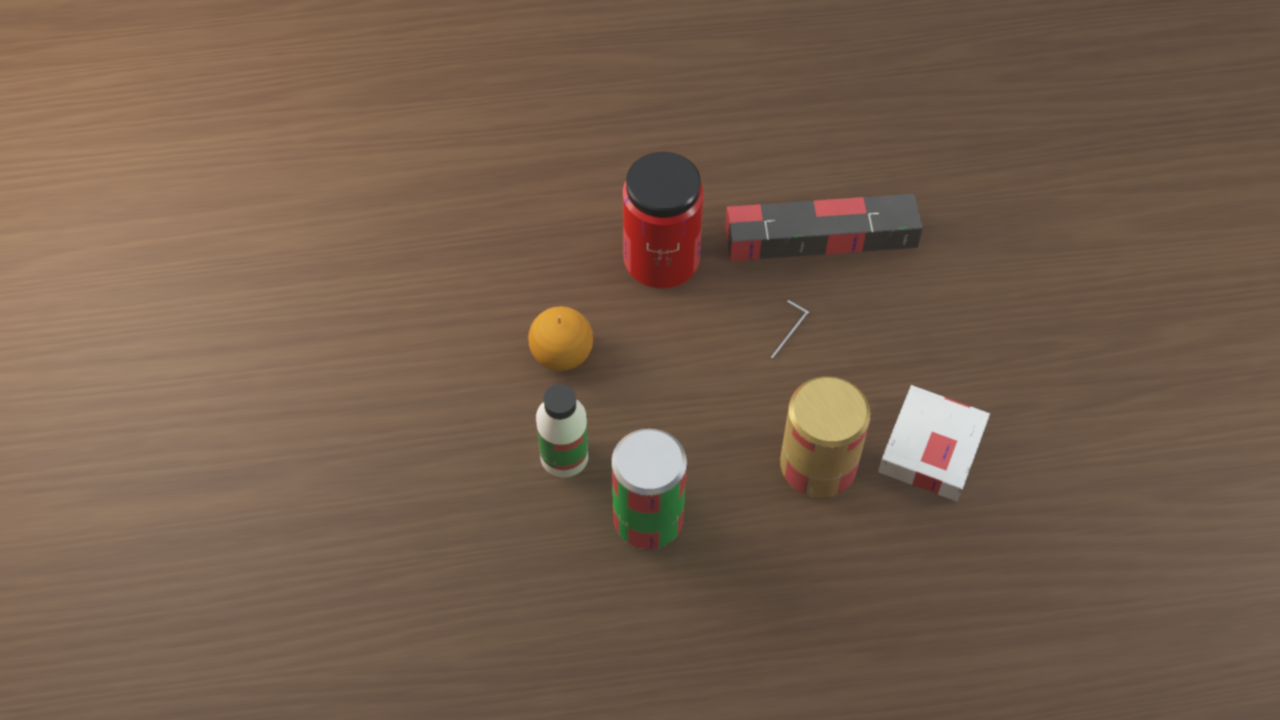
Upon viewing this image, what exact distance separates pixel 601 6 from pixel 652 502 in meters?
0.699

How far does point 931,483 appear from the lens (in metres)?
1.522

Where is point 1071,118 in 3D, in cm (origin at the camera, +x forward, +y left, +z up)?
(177.6, -47.7, 26.7)

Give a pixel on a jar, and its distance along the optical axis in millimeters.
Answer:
[662,219], 1555 millimeters

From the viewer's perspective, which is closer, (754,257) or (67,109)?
(754,257)

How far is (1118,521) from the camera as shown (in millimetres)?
1521

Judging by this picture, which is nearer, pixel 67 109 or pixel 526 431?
pixel 526 431

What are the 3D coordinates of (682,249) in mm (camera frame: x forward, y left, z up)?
(1600, -42, 110)

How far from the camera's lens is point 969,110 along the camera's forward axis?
178.2 centimetres

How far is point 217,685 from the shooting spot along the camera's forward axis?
56.50 inches

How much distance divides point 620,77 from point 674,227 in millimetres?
313

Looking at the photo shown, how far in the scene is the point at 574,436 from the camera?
148.1 cm

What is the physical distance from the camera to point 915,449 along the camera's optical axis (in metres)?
1.528

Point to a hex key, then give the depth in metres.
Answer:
(793, 329), 1.628 metres

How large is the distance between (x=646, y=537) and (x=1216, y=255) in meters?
0.687

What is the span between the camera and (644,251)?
1602 mm

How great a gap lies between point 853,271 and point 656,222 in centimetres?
23.9

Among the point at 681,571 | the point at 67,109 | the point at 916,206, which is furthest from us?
the point at 67,109

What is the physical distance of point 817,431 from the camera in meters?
1.445
